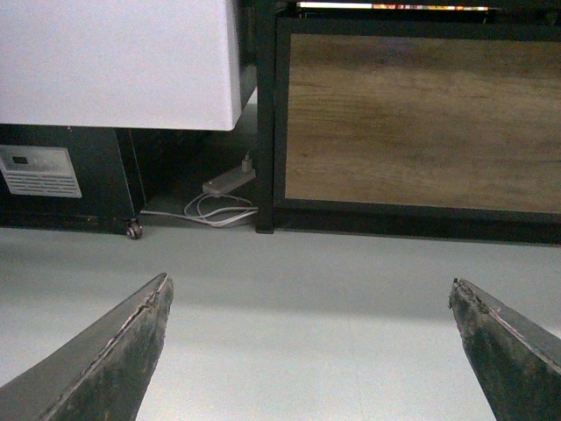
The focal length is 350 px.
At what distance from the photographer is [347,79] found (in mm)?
794

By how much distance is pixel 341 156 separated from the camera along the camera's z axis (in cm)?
89.5

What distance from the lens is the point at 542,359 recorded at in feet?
0.23

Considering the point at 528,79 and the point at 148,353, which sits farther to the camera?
the point at 528,79

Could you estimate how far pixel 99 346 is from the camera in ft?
0.23

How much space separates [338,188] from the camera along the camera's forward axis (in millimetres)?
937

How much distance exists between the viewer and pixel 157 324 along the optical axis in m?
0.09

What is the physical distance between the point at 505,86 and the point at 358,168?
36.9cm

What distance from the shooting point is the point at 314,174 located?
0.93 meters

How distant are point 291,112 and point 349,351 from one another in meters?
0.55

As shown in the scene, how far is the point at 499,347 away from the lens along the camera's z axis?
8.1 centimetres

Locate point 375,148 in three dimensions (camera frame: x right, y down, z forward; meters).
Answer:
(0.239, -0.163, 0.876)

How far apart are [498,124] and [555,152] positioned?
0.551 ft

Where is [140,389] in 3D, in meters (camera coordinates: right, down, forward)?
(-0.033, 0.042, 0.083)

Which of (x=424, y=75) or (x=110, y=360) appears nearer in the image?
(x=110, y=360)

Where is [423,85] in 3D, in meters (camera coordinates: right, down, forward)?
(0.325, -0.290, 0.786)

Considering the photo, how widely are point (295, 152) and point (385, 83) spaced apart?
0.868 ft

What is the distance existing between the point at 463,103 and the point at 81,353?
909mm

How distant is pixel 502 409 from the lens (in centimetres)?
8.1

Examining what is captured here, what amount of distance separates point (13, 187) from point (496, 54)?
1256 millimetres
